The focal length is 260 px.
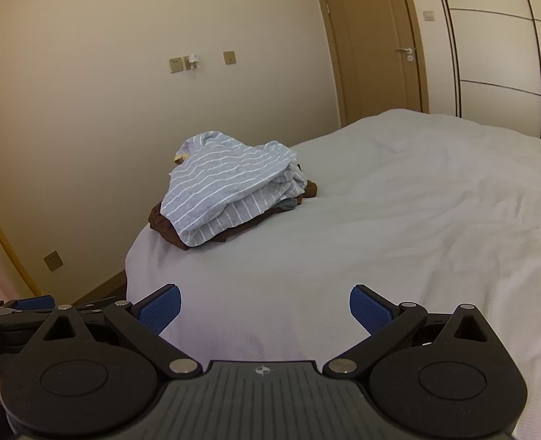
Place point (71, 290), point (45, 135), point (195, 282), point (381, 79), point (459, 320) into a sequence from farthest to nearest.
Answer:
1. point (381, 79)
2. point (71, 290)
3. point (45, 135)
4. point (195, 282)
5. point (459, 320)

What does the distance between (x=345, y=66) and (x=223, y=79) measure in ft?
5.006

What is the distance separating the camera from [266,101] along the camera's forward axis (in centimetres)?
192.2

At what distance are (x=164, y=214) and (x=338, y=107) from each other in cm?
273.6

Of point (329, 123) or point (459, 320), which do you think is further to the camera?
point (329, 123)

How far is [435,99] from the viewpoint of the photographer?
6.279ft

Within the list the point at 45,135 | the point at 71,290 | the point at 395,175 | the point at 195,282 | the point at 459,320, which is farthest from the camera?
the point at 71,290

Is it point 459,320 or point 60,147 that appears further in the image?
point 60,147

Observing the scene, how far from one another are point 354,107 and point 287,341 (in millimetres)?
2819

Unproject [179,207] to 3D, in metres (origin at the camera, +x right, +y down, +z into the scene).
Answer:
(-0.143, -0.020, 0.406)

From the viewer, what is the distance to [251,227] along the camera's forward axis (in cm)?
46.1

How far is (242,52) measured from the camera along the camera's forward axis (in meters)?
1.641

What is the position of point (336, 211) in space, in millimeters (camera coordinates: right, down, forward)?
(118, -16, 470)

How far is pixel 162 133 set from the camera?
4.571 ft

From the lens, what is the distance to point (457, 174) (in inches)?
20.59

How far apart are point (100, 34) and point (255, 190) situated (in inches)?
54.30

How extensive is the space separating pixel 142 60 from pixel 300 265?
4.779ft

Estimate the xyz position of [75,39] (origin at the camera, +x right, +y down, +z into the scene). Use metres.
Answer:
(-0.979, -0.937, 0.854)

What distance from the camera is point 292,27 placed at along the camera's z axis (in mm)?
1935

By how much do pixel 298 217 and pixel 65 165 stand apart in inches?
48.49

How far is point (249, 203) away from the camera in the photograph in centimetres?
42.9

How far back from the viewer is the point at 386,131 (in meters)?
0.890

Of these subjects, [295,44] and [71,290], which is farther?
[295,44]
